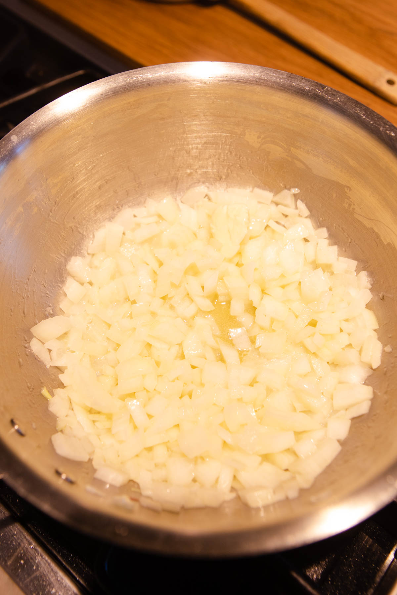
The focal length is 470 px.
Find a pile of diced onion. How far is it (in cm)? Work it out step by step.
Position in the image: (211, 350)
Endpoints: (56, 423), (366, 276)
Span in pixels = √((366 - 56)² + (423 - 276)²) = 343 px
True span ≈ 18.0 cm
Depth = focal length × true span / span in pixels = 470 × 18.0 / 343 = 24.7 cm
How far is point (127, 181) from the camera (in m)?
0.286
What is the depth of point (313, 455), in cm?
20.9
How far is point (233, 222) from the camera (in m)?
0.282
